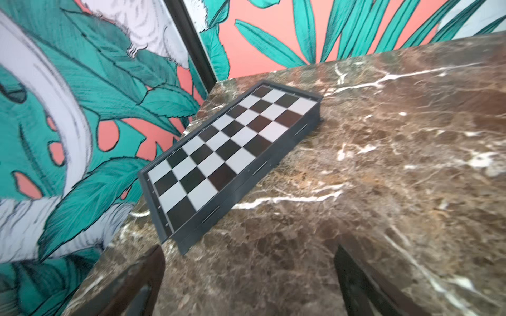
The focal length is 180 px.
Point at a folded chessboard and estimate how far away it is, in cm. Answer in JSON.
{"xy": [232, 153], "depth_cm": 22.3}
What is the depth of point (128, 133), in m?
0.31
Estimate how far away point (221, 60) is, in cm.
46.9
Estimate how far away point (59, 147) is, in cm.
23.3
